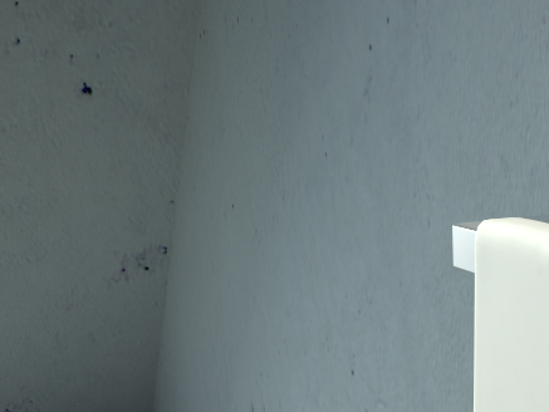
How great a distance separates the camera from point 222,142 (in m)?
2.00

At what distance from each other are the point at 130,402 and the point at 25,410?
9.7 inches

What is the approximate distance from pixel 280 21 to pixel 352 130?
301 mm

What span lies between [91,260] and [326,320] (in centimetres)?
98

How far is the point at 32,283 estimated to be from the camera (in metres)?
2.43

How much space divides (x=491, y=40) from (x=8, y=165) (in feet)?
4.42

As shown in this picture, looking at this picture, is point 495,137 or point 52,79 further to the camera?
point 52,79

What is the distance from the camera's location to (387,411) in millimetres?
1382

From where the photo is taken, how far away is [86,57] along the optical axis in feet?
6.84

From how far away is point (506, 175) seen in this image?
1049 millimetres

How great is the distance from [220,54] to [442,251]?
877 mm

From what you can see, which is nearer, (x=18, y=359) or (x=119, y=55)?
(x=119, y=55)

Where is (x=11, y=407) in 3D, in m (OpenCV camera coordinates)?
(-0.61, 0.47, 2.69)

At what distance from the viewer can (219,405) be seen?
7.22ft

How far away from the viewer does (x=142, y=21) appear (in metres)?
2.07

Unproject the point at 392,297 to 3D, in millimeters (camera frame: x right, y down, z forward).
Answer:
(142, 110, 1338)

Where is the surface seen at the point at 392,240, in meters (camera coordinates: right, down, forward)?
(0.14, 0.04, 1.32)

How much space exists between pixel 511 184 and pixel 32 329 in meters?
1.70

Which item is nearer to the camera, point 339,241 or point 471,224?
point 471,224

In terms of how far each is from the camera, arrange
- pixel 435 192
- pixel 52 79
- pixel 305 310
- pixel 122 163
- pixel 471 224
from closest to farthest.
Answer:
pixel 471 224, pixel 435 192, pixel 305 310, pixel 52 79, pixel 122 163

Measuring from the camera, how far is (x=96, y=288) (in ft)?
8.20

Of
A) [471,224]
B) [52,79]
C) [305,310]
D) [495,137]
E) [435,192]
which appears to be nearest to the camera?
[471,224]

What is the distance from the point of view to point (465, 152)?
1.13m
